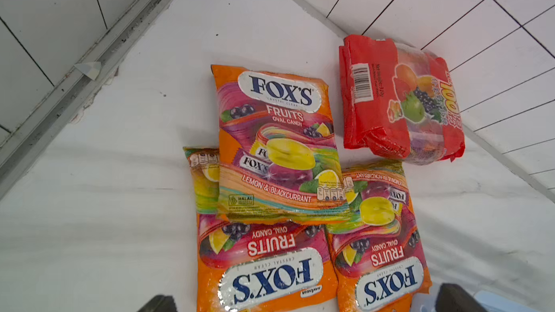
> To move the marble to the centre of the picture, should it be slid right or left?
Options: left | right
right
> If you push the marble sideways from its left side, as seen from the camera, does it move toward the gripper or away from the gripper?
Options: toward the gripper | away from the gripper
toward the gripper
